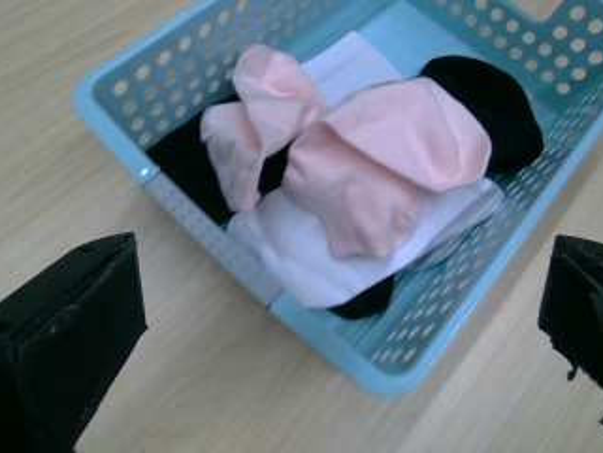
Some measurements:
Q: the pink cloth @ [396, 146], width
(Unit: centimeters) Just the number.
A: 8
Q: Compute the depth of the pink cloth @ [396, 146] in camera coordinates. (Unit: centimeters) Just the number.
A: 23
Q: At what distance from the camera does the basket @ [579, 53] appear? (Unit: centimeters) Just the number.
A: 29
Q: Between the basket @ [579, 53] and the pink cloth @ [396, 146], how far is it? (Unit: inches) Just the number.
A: 7
